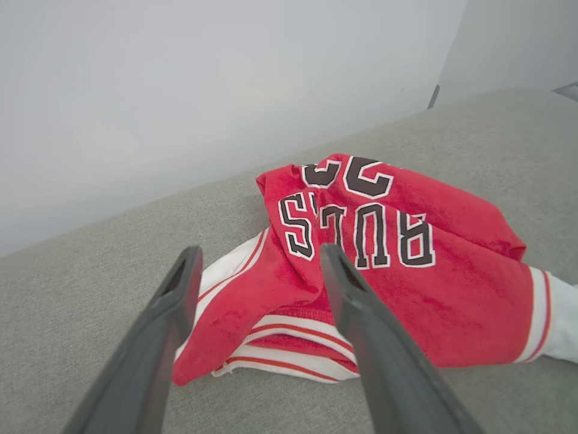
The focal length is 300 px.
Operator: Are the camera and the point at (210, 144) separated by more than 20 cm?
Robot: Yes.
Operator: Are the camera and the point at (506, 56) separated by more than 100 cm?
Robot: No.
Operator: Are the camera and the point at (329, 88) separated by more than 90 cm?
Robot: No.
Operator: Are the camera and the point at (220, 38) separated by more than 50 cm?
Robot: No.
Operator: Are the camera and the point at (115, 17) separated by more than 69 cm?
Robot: No.
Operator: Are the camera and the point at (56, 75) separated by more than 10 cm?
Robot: Yes.
